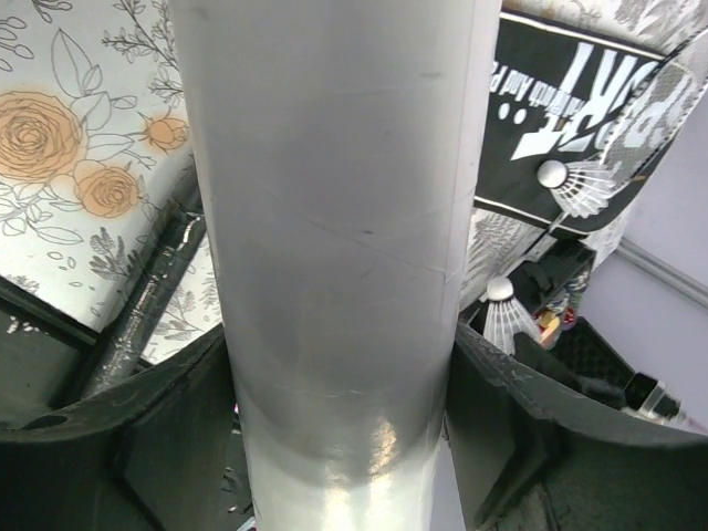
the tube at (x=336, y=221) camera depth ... 0.082 metres.
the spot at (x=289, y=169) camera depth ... 0.079 metres.
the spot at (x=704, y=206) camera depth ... 0.783 metres.
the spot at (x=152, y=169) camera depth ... 0.232 metres.
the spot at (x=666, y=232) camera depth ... 0.890 metres.
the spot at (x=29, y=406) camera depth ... 0.264 metres.
